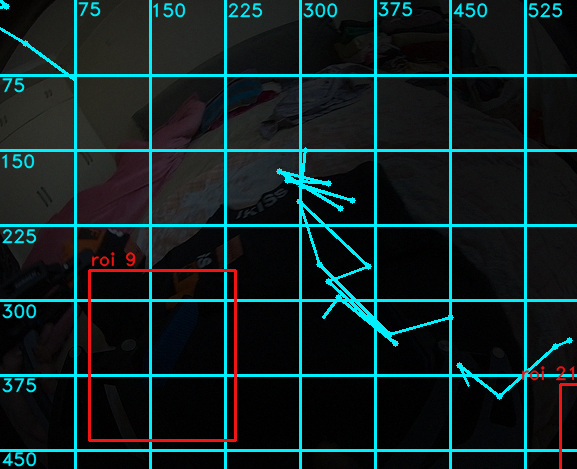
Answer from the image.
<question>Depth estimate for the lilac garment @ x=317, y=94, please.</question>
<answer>The lilac garment @ x=317, y=94 sits about 0.678 m away.</answer>
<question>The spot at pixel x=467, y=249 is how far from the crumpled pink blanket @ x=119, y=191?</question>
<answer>It comes to 1.069 m.</answer>
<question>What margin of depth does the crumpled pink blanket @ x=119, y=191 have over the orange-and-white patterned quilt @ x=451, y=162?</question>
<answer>By about 0.471 m.</answer>
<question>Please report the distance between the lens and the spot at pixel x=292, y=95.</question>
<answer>Close to 0.697 m.</answer>
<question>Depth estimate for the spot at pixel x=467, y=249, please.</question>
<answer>Depth: 0.164 m.</answer>
